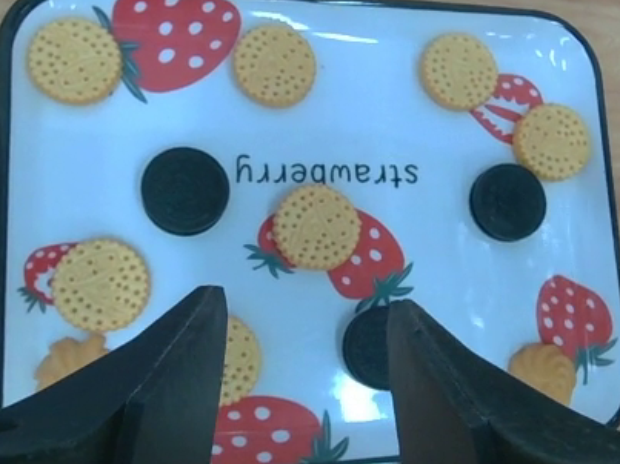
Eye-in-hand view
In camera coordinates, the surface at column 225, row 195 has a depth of 36 cm.
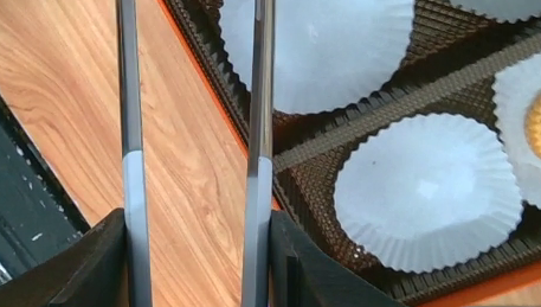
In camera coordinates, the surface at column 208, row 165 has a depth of 31 cm.
